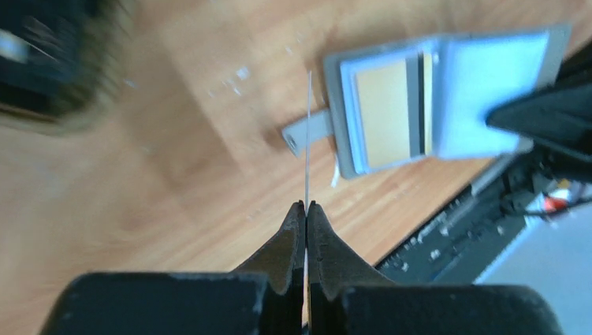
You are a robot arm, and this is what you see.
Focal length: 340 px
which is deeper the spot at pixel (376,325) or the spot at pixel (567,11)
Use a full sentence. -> Of the pair the spot at pixel (376,325) and the spot at pixel (567,11), the one farther out is the spot at pixel (567,11).
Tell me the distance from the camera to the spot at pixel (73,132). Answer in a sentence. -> The camera's distance to the spot at pixel (73,132) comes out to 19.7 cm.
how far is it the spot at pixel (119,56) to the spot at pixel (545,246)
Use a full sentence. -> The spot at pixel (119,56) and the spot at pixel (545,246) sit about 56.8 cm from each other.
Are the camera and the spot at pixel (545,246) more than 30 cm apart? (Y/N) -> Y
